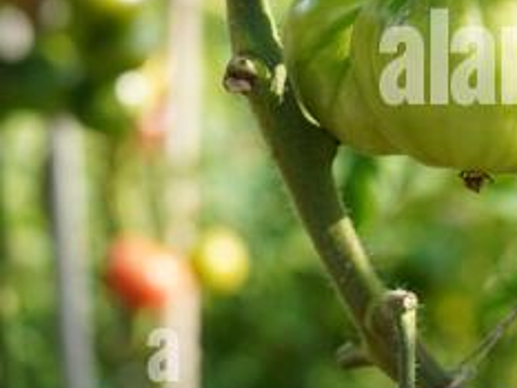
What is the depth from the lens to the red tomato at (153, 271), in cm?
199.5
